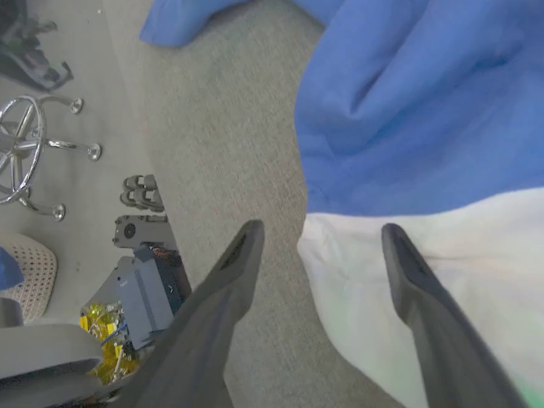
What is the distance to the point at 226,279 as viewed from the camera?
0.081m

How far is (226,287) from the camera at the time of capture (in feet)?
0.260

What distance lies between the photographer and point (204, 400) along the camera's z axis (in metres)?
0.063

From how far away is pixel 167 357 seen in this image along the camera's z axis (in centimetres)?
6.3

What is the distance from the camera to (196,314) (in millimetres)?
72

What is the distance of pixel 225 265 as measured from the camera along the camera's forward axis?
88mm

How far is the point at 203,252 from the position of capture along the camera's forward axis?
19.4 cm

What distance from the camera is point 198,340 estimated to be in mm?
67
